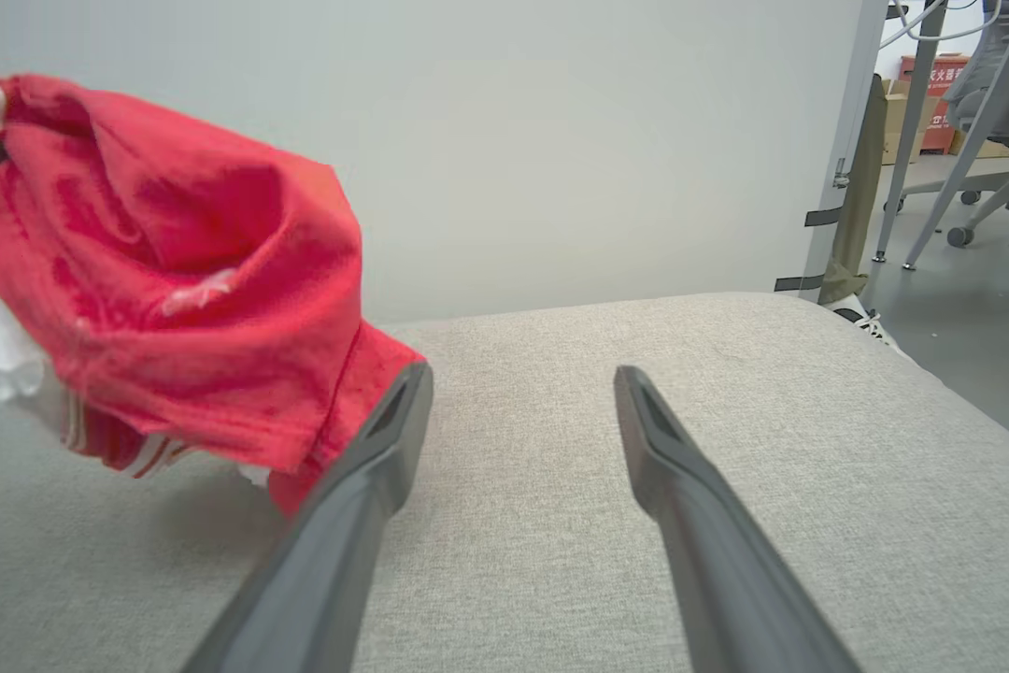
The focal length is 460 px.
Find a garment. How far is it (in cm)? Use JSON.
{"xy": [161, 235], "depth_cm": 16.8}
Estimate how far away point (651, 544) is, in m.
0.223
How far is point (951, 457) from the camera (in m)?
0.260
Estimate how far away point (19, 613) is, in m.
0.213
